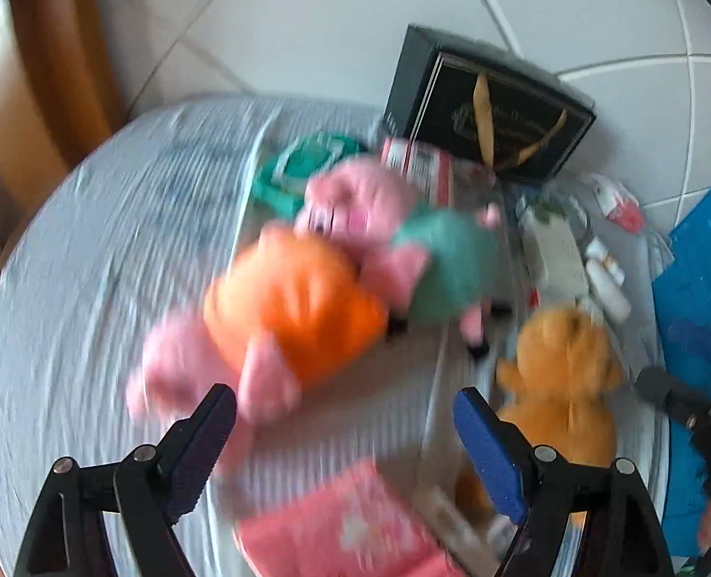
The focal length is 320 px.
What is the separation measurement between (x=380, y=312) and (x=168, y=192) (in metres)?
0.30

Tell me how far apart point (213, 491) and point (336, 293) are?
0.19 metres

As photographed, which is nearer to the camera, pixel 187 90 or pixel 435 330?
pixel 435 330

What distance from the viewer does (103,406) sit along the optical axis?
0.679ft

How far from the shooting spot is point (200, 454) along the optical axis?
7.7 centimetres

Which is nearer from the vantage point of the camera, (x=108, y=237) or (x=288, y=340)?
(x=288, y=340)

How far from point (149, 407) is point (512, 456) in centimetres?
20.4

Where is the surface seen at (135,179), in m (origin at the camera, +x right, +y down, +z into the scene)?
(-0.295, -0.153, 0.335)

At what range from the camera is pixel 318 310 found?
20.1 centimetres

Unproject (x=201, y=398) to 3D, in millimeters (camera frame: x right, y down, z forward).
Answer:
(-100, 71, 179)

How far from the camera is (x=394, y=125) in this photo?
40.5 cm

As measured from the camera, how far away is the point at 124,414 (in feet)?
0.69

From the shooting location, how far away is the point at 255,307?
0.651 feet

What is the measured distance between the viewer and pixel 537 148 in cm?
35.1

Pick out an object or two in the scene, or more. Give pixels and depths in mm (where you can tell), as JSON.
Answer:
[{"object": "teal dress", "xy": [446, 265], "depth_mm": 248}, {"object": "pink pouch", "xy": [358, 547]}, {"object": "red-and-white box", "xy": [415, 162], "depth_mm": 343}, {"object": "green packet", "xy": [302, 167], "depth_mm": 345}, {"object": "striped pale cloth", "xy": [86, 275], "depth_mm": 261}, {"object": "orange dress", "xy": [292, 311], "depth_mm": 199}]

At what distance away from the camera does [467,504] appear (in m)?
0.21

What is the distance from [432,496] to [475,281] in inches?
7.41

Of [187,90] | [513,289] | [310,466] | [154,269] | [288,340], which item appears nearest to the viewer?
[288,340]
